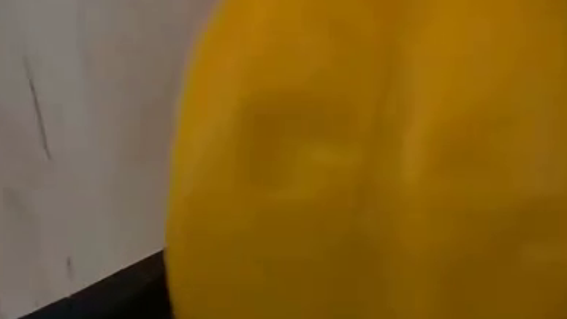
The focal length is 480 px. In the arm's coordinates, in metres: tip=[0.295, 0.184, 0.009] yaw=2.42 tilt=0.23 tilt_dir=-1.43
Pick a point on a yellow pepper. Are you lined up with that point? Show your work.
Yellow pepper: at (385, 193)
Where the gripper would land: (380, 266)
Gap right in the picture ≈ 0.003 m
Gap up in the picture ≈ 0.025 m
Picture right, in the arm's axes = (cos(yaw), sin(yaw)) = (cos(2.42), sin(2.42)) = (-0.751, 0.661)
Picture up, in the arm's axes = (-sin(yaw), cos(yaw)) = (-0.661, -0.751)
Move = gap right × picture right + gap up × picture up = 0.003 × (-0.751, 0.661) + 0.025 × (-0.661, -0.751) = (-0.019, -0.017) m
Goal = tip + move = (0.295, 0.184) + (-0.019, -0.017) = (0.276, 0.167) m
Distance to move = √((-0.019)² + (-0.017)²) = 0.025 m
Lined up (within 0.02 m)? 0.025 ≥ 0.02, so no
